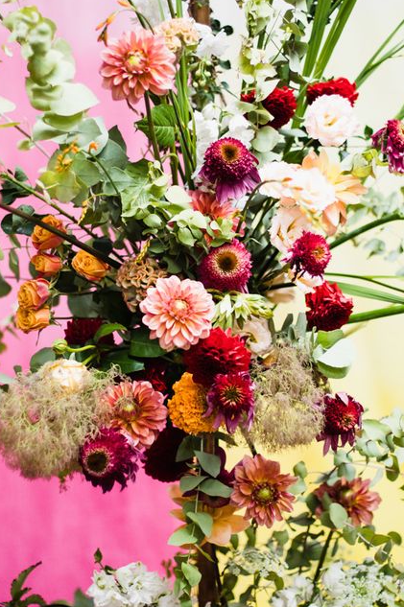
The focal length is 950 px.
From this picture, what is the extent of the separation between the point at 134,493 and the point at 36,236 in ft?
3.28

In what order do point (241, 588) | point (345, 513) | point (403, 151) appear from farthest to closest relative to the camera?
point (241, 588)
point (345, 513)
point (403, 151)

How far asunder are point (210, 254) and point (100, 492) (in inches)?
42.9

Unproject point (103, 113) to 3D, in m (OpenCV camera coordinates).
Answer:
(-0.19, -0.37, 1.85)

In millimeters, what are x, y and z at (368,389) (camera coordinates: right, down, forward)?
(327, 170, 1893)

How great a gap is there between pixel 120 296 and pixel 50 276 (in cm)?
7

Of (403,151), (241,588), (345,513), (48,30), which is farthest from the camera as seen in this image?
(241,588)

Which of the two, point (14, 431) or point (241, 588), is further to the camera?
point (241, 588)

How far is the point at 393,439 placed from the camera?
995 millimetres

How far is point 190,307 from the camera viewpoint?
81cm

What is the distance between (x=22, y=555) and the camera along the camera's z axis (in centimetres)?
185

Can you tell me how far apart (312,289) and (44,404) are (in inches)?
10.5

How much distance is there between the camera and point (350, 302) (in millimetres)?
876

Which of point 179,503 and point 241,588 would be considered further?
point 241,588

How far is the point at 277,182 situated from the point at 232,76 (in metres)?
0.71

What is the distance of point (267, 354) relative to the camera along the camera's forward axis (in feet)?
2.88

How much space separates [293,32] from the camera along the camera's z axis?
0.93 metres

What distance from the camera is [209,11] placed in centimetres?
103

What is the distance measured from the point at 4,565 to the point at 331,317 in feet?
3.99

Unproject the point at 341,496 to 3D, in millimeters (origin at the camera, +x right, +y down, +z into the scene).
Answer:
(156, 215, 1078)

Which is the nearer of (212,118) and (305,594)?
(212,118)

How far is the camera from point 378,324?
1.88m

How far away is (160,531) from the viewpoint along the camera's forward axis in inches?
72.8
